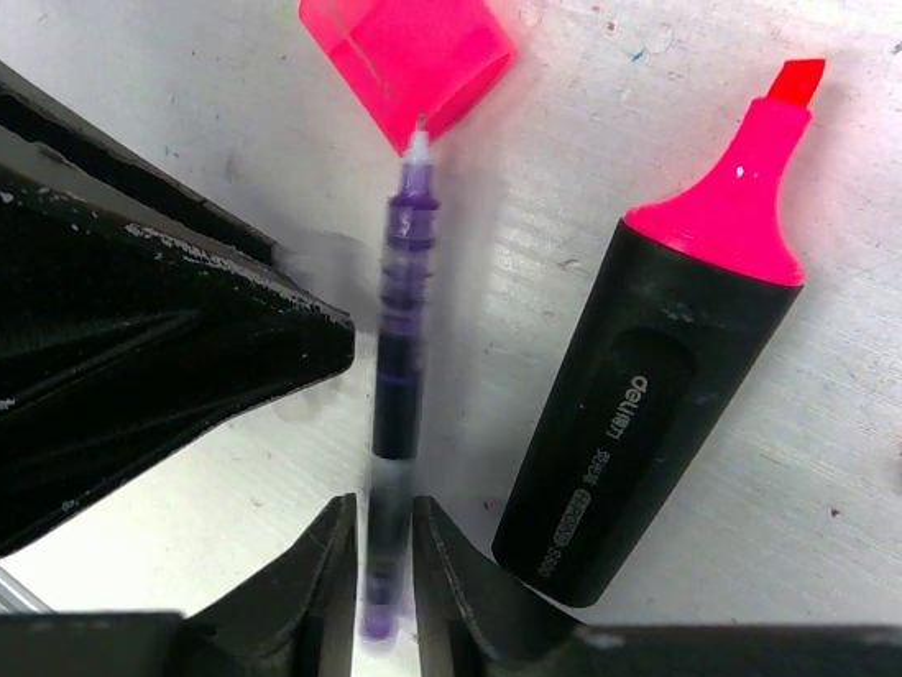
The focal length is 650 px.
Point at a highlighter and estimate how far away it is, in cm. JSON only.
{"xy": [639, 426], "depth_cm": 10.6}
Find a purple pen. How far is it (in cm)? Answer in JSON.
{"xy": [401, 296], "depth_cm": 12.5}
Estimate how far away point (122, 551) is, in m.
0.228
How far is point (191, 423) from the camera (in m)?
0.115
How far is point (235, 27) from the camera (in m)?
0.132
